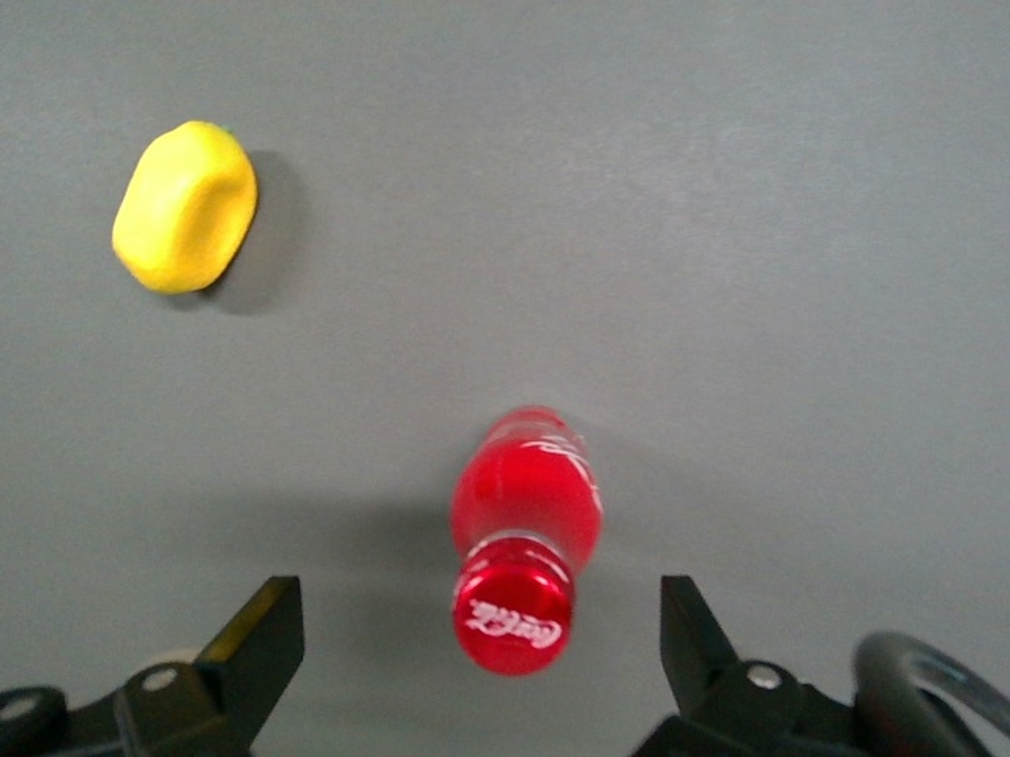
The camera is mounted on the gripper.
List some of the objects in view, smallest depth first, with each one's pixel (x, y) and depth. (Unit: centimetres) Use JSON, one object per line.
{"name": "red bottle", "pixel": [548, 499], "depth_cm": 15.5}
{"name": "yellow fruit", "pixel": [187, 208], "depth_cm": 26.4}

